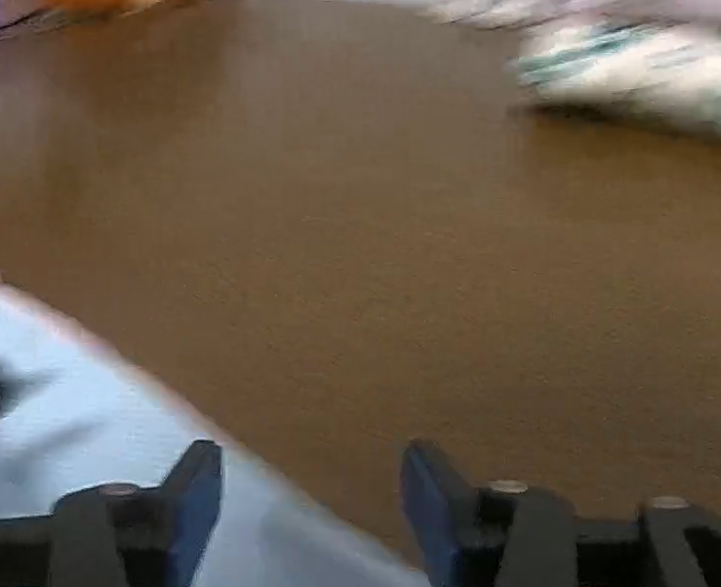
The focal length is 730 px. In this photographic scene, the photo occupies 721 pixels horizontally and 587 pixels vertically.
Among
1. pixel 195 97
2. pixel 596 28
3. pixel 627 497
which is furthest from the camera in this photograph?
pixel 195 97

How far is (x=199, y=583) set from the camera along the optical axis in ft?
0.58

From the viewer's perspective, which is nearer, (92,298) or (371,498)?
(371,498)

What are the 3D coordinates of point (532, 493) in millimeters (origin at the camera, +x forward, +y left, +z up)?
(100, -25, -28)

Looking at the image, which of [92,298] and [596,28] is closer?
[92,298]

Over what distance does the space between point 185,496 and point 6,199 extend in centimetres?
33.6

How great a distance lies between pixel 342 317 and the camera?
27.1 cm

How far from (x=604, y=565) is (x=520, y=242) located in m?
0.23

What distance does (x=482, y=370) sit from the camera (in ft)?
0.80

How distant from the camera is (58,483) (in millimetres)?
207

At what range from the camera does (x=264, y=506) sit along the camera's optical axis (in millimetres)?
199

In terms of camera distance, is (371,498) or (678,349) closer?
(371,498)

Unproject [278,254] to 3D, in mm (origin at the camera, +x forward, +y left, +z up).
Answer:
(310, 35, 17)

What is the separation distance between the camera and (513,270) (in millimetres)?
291

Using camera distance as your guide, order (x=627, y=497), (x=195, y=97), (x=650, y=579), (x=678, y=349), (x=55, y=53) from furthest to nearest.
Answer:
(x=55, y=53), (x=195, y=97), (x=678, y=349), (x=627, y=497), (x=650, y=579)

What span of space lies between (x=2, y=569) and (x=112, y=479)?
13.1 centimetres

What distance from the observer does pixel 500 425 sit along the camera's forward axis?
0.22m

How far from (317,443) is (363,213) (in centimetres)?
14.3

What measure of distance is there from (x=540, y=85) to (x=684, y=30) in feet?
0.31

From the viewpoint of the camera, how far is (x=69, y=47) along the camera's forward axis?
2.093 feet

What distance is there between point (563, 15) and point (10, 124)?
0.39m

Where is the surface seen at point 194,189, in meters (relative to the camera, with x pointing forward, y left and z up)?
(0.365, 0.084, 0.053)

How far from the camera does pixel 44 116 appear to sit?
482 millimetres
